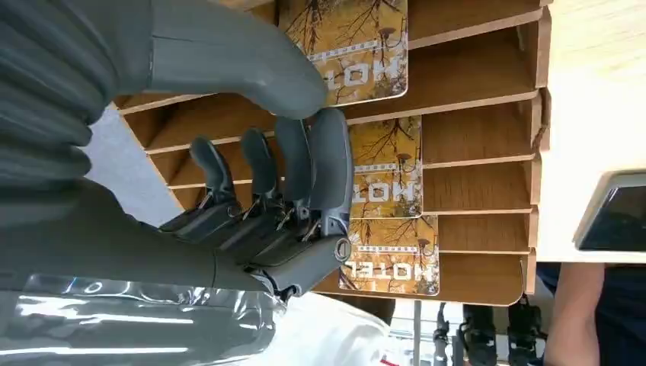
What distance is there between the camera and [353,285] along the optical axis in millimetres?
183

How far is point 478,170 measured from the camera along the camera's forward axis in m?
0.160

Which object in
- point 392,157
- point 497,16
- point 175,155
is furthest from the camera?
point 175,155

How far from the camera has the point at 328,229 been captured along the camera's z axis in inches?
5.06

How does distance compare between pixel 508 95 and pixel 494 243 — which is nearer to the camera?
pixel 508 95

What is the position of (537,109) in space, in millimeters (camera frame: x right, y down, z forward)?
(79, -28, 121)

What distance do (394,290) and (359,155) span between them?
0.075 meters

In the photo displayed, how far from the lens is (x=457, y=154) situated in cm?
14.1

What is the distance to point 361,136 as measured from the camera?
157 millimetres

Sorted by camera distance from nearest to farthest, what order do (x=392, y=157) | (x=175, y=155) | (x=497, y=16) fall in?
(x=497, y=16), (x=392, y=157), (x=175, y=155)

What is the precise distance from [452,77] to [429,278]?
3.86 inches

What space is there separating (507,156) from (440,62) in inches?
1.90

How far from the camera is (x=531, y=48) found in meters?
0.117

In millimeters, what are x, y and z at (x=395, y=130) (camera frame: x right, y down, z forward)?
(33, -25, 151)

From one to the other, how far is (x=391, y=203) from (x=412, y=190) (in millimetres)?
10

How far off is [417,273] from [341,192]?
71mm

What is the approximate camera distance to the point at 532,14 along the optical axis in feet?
0.337

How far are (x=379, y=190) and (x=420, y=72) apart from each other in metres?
0.054

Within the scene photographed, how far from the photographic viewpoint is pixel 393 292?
17.6 cm

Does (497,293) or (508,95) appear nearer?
(508,95)

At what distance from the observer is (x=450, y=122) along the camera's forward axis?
151 millimetres

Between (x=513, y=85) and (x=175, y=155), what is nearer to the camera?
(x=513, y=85)

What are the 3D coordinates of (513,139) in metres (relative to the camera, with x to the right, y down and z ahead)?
(0.078, -0.019, 0.136)
